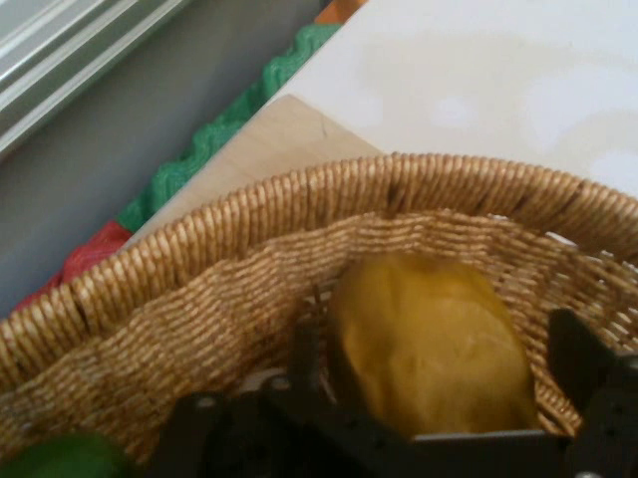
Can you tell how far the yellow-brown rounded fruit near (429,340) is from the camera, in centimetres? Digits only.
17.8
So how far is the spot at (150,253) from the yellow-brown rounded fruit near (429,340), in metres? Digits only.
0.085
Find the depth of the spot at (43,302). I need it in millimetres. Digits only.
161
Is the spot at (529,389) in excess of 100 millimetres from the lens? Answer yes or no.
Yes.
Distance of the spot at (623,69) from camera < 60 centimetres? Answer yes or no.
Yes.
